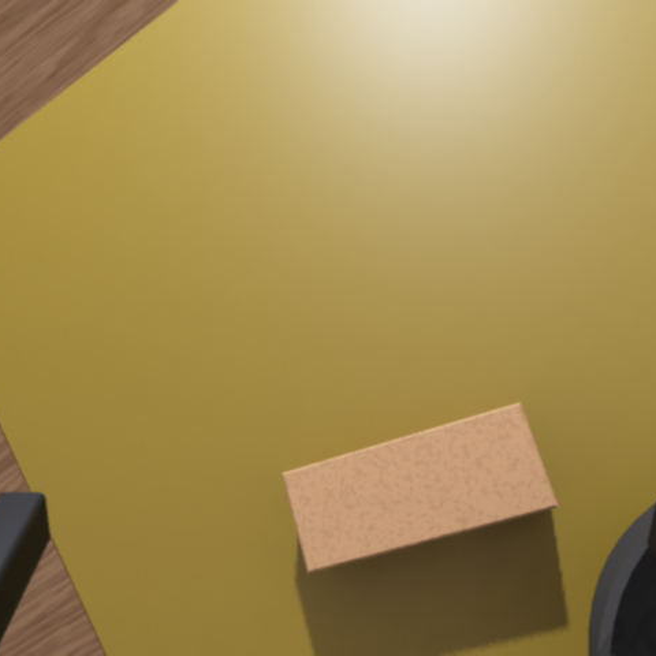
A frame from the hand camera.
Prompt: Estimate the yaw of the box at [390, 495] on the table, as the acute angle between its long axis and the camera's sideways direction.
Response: Approximately 16°.

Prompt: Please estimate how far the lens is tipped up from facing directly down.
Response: Approximately 17°.

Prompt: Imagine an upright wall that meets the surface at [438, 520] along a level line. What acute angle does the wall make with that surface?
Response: Approximately 90°.

